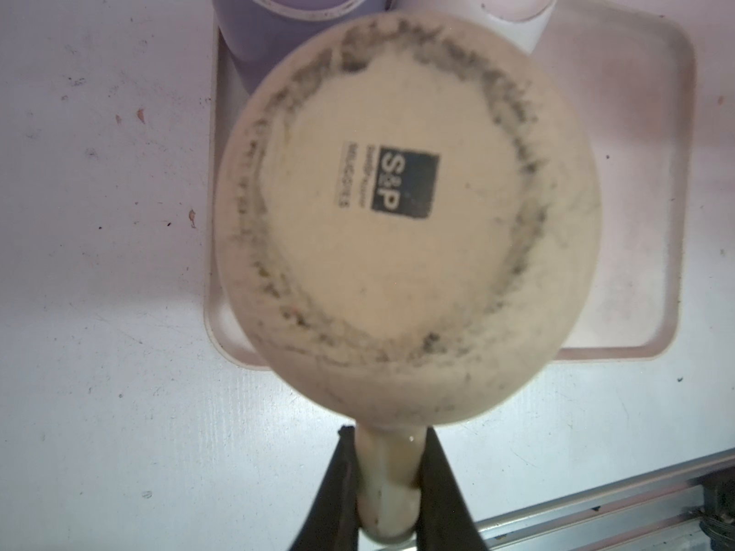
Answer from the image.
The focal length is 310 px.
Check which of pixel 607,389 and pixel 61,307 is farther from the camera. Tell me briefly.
Pixel 607,389 is more distant.

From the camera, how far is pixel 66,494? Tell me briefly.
Around 20.0 cm.

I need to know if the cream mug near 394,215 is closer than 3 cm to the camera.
no

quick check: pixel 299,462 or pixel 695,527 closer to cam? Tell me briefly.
Pixel 299,462 is the nearer one.

